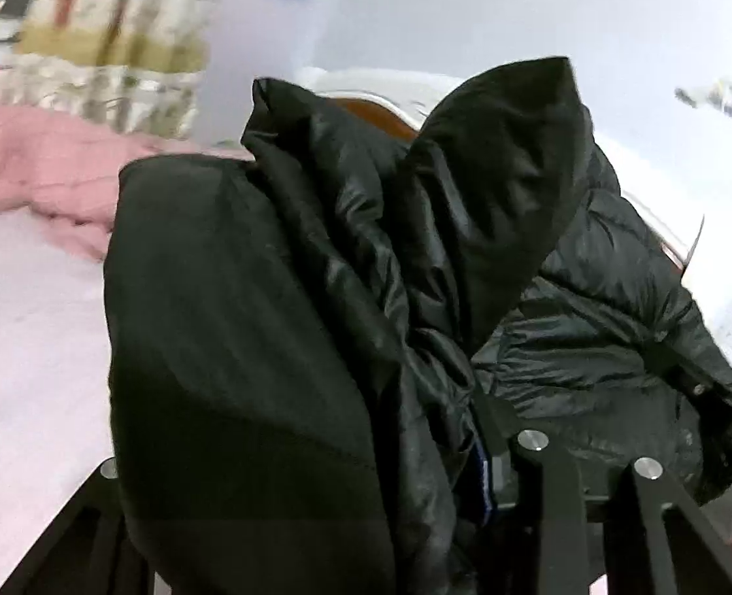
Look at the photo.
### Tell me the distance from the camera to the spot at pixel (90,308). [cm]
50.9 cm

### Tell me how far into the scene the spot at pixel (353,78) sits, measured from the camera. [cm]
117.0 cm

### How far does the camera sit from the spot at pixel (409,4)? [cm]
103.9 cm

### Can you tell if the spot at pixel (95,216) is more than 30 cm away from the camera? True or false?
true

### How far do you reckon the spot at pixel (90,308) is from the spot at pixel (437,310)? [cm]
59.7 cm

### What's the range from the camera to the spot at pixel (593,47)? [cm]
74.8 cm

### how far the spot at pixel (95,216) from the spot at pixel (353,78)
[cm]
91.7 cm

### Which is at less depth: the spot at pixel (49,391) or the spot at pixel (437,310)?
the spot at pixel (437,310)

